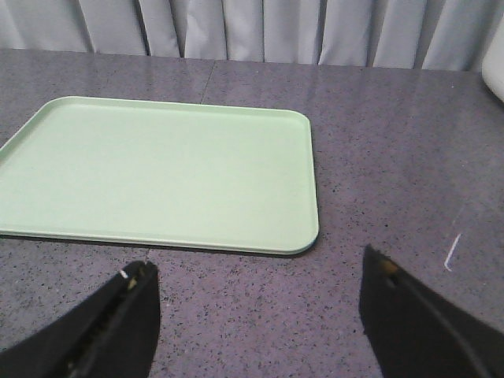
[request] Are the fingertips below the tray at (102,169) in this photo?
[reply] Yes.
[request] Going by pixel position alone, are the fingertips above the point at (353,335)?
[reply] Yes.
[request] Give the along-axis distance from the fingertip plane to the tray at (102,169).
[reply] Around 33 centimeters to go.
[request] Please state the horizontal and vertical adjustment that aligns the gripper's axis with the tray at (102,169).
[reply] Move 18 centimeters left and 8 centimeters down.
